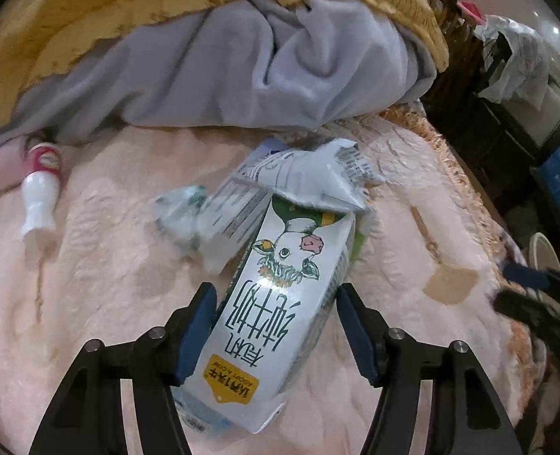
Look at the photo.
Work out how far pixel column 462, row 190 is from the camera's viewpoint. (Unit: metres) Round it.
0.21 metres

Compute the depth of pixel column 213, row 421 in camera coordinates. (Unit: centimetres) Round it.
9 centimetres

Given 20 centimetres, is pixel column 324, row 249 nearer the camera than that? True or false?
True

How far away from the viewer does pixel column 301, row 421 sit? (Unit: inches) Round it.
5 inches

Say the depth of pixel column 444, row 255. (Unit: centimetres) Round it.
19 centimetres

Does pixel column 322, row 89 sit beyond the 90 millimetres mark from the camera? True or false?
True

